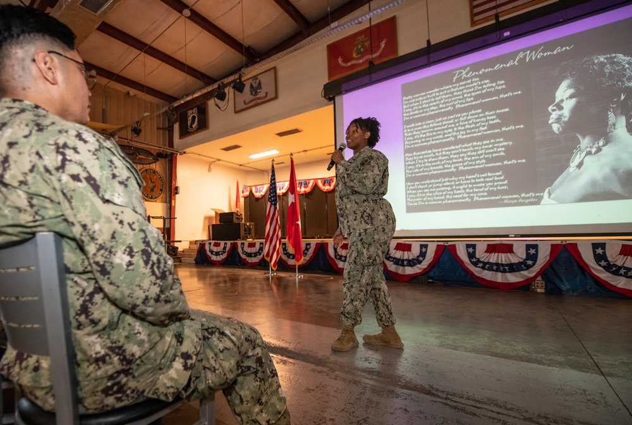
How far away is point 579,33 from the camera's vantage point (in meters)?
3.06

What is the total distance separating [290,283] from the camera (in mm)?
4375

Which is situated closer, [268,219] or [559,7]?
[559,7]

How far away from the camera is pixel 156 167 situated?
8406 mm

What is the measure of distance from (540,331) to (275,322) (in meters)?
1.92

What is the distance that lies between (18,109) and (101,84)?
8832 millimetres

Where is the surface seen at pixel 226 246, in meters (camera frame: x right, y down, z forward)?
(-2.20, 0.83, 7.13)

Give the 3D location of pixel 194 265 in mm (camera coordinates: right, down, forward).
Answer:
(-3259, 1413, 7758)

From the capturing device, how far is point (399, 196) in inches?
155

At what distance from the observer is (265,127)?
664cm

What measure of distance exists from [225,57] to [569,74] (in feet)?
21.7

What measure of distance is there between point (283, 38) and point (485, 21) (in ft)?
13.4

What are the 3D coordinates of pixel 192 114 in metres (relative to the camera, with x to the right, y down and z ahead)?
(-3.48, -2.77, 8.16)

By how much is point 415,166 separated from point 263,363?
348 centimetres

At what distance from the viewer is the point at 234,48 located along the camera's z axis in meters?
6.49

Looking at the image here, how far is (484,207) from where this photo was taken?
3.39 meters

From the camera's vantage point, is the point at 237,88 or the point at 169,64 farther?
the point at 169,64

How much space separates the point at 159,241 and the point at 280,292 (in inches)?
129

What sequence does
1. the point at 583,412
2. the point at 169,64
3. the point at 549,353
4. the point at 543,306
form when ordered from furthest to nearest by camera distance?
the point at 169,64 → the point at 543,306 → the point at 549,353 → the point at 583,412

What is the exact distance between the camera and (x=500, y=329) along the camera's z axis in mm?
2066

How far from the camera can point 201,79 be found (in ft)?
24.8

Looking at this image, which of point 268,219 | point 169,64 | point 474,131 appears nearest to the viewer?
point 474,131
